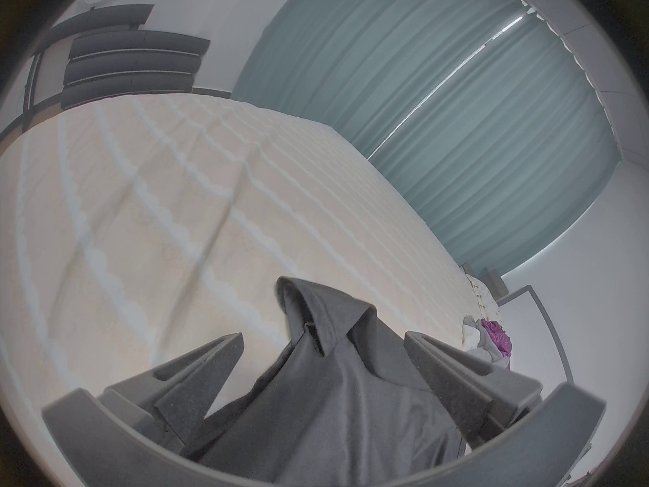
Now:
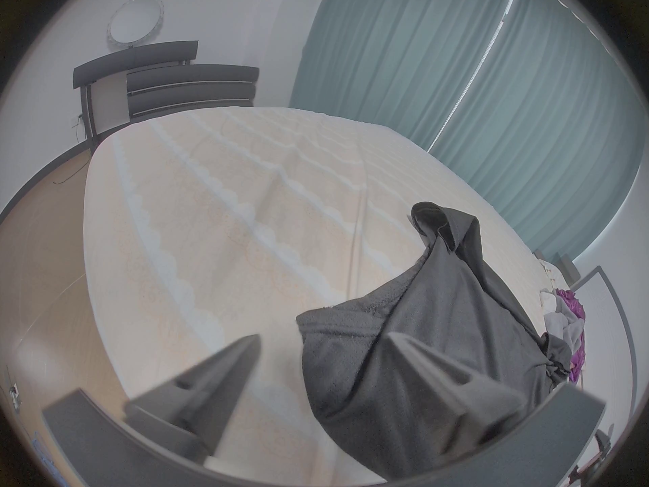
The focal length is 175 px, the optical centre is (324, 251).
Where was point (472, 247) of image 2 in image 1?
[364, 332]
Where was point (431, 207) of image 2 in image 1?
[301, 288]
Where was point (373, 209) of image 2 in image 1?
[212, 289]
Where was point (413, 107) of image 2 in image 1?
[361, 111]
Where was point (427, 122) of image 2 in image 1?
[373, 129]
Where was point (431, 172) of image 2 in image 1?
[358, 189]
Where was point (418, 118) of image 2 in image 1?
[365, 122]
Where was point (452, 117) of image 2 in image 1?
[400, 128]
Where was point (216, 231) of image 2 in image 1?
out of view
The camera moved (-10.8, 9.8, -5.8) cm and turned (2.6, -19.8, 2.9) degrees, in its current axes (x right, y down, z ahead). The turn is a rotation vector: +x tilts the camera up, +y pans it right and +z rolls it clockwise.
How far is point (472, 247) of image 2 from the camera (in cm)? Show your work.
In image 1: (364, 332)
Lens distortion: too large to triangulate
Depth by eye ≈ 20.4 cm
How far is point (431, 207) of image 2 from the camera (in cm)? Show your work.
In image 1: (301, 288)
Lens distortion: too large to triangulate
Depth by eye ≈ 20.8 cm
